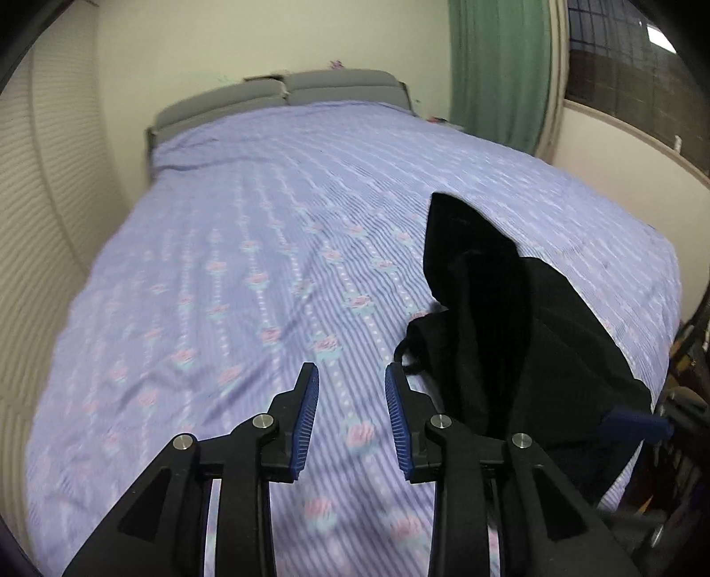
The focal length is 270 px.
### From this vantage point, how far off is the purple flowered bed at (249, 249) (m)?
0.37 m.

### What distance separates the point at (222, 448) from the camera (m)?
0.07 m.

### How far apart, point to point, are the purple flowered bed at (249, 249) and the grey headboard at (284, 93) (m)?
1.64 m.

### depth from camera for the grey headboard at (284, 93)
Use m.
1.35 m.

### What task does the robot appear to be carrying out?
Handling a black cloth item

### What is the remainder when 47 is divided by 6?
Five

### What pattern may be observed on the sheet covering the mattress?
The sheet has thin stripes and small pink flowers.

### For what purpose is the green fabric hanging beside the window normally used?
Covering the window

